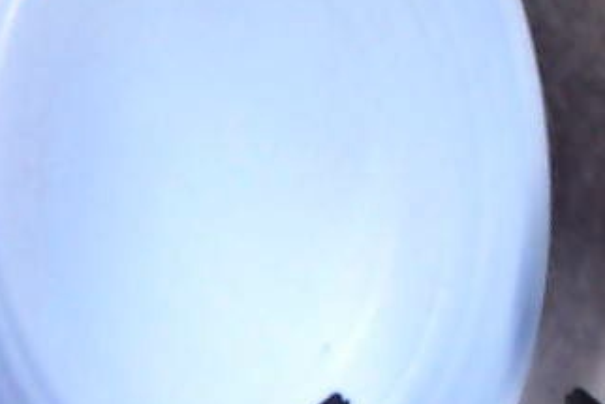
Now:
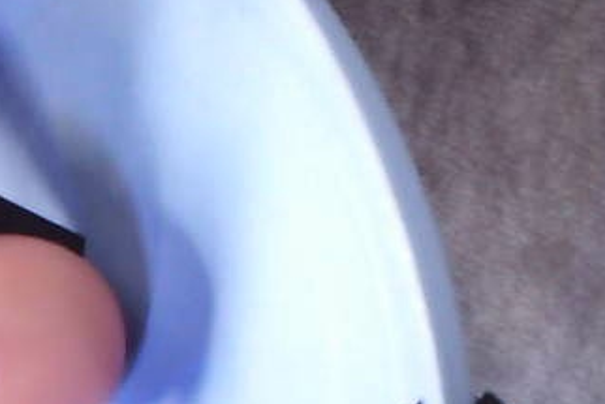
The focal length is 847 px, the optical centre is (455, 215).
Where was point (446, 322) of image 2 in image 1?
moved
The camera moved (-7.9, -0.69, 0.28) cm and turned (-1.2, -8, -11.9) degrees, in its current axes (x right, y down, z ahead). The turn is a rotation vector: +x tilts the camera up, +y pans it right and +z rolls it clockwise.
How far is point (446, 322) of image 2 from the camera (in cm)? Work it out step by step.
Same point in image 1: it moved, so can't triangulate
Depth by eye ≈ 9.8 cm
